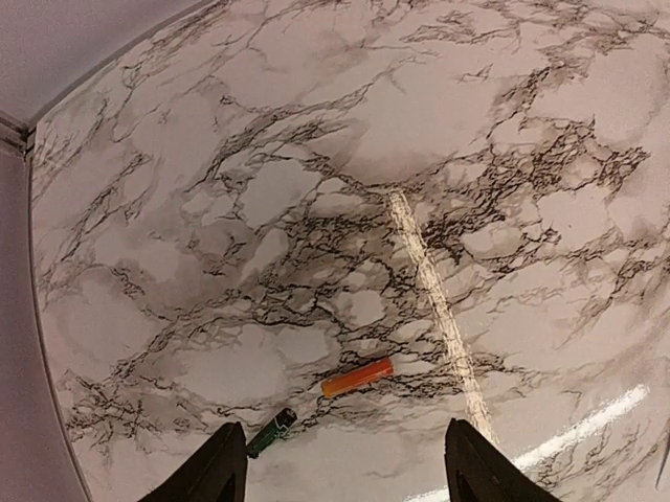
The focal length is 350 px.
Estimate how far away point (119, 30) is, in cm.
29.7
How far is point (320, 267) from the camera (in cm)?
22.0
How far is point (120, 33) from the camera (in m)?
0.300
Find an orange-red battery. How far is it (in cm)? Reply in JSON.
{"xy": [378, 370], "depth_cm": 19.6}
